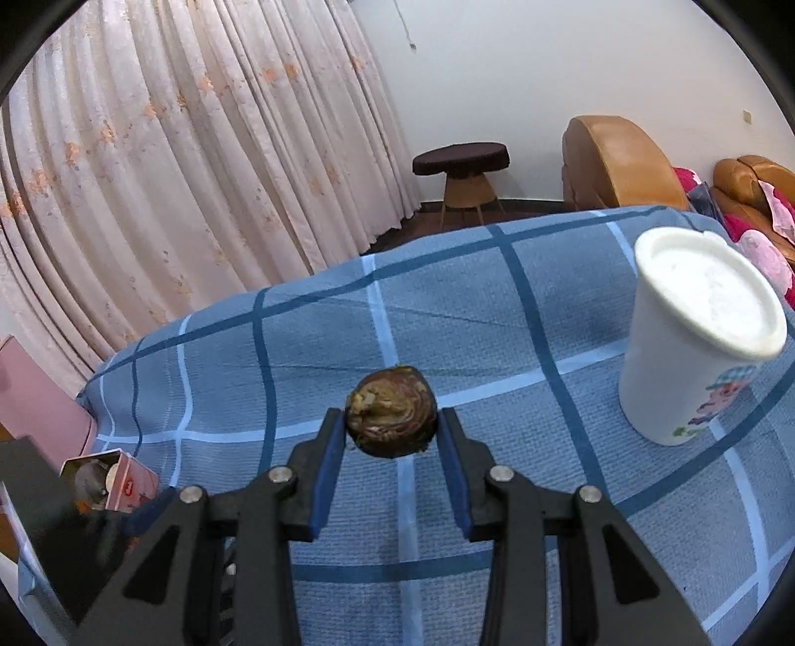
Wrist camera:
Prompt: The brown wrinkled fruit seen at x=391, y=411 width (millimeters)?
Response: Approx. 35 mm

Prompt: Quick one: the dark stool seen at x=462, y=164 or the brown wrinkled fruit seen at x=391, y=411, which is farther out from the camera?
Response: The dark stool

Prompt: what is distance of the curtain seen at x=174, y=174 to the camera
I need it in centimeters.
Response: Approx. 80.0 cm

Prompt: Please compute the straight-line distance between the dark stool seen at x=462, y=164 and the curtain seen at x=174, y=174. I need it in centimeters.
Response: Approx. 148.7 cm

